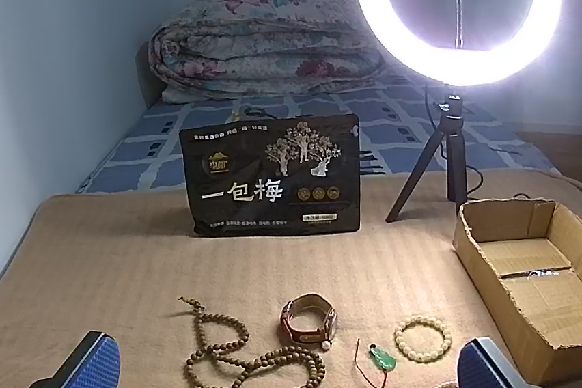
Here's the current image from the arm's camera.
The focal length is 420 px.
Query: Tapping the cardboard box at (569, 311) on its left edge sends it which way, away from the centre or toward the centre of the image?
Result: away from the centre
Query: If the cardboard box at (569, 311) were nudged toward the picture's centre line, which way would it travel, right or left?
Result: left
